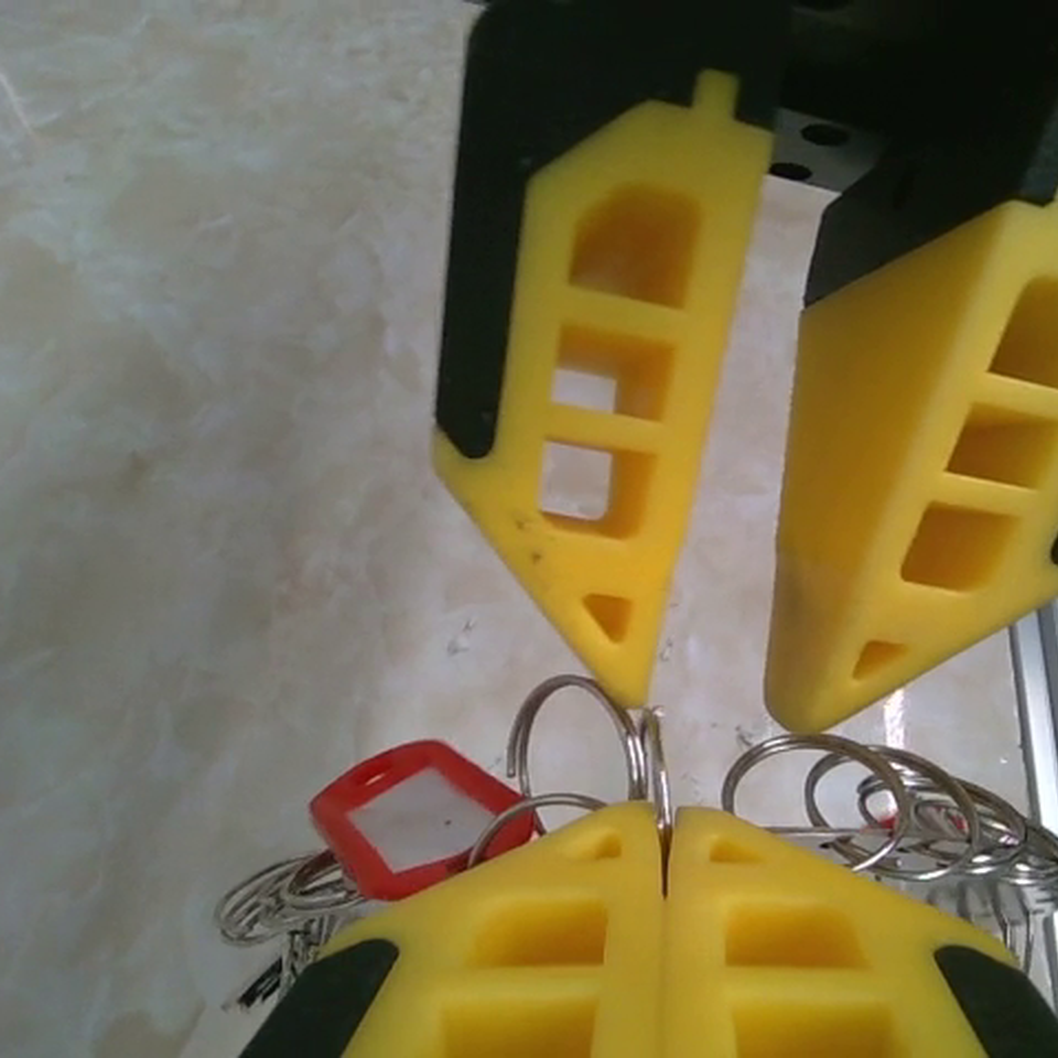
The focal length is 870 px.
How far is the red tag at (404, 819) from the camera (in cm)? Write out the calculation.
Real size ≈ 2.1 cm
Endpoints: (342, 862), (479, 770)
Size in the image = √((479 − 342)² + (862 − 770)²) = 165 px
Depth = focal length × real size ÷ size in the image = 870 × 2.1 ÷ 165 = 11.1 cm
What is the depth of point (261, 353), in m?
0.382
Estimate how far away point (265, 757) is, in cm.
29.3
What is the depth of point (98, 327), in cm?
38.0
